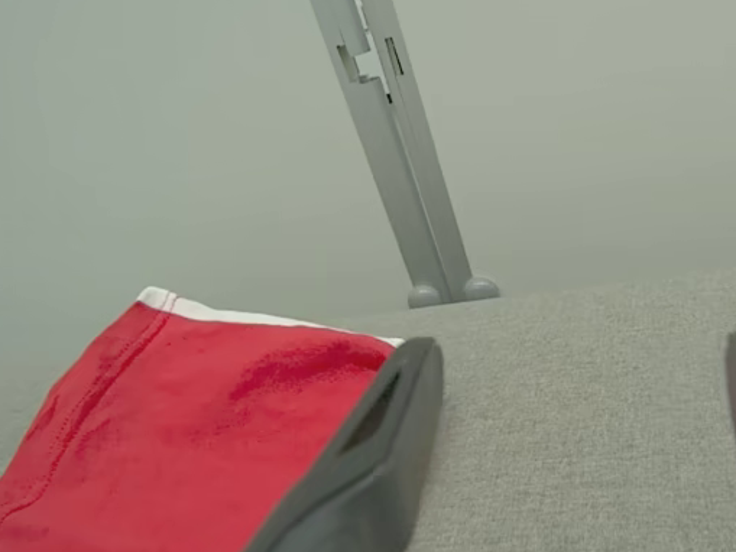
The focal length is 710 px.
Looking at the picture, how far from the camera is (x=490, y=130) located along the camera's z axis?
711 mm

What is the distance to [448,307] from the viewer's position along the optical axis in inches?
19.09

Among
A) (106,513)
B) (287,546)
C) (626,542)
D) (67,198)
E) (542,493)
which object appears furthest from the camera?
(67,198)

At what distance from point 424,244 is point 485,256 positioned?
0.068m

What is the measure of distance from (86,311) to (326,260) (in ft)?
1.123

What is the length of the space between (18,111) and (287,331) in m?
0.667

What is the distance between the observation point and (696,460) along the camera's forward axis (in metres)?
0.263

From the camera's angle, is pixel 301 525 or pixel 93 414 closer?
pixel 301 525

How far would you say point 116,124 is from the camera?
0.859 m

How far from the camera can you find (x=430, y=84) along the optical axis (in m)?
0.712

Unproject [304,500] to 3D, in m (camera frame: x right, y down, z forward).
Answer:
(-0.007, 0.026, 0.085)

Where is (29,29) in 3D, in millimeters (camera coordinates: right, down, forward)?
(-336, -251, 839)

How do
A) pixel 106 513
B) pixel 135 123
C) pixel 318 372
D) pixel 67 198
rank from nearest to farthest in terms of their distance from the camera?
pixel 106 513, pixel 318 372, pixel 135 123, pixel 67 198

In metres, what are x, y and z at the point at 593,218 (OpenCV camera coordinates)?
(0.229, -0.060, 0.713)

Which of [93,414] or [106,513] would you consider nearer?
[106,513]

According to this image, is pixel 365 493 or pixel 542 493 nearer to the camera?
pixel 365 493

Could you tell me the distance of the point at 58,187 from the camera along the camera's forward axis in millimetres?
928

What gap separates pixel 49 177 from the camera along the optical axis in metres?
0.924

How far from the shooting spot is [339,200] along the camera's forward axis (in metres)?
0.809

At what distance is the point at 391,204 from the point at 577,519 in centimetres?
56.0

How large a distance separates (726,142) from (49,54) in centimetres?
69.7

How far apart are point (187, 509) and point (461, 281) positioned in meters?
0.540

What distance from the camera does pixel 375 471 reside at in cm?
8.8
